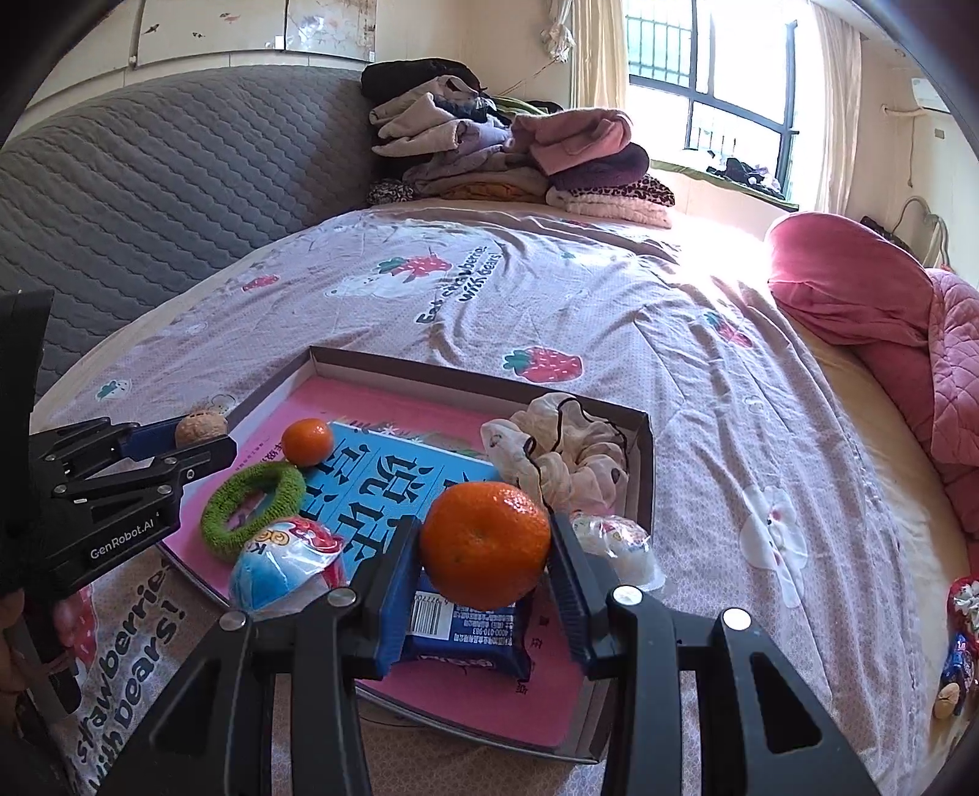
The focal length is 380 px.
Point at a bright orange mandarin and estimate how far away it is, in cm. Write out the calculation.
Position in the image: (484, 534)
Edge pixels: (423, 525), (544, 563)
Size in pixels = sqrt((544 - 423)^2 + (563 - 525)^2) = 127 px
Real size: about 3.6 cm
Distance = focal length * real size / size in pixels = 380 * 3.6 / 127 = 10.8 cm
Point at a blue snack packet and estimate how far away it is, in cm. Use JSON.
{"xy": [446, 631], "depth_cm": 14.7}
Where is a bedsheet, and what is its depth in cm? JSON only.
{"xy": [773, 518], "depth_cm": 21.1}
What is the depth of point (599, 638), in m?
0.07
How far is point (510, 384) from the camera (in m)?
0.28
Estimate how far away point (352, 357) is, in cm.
31.4
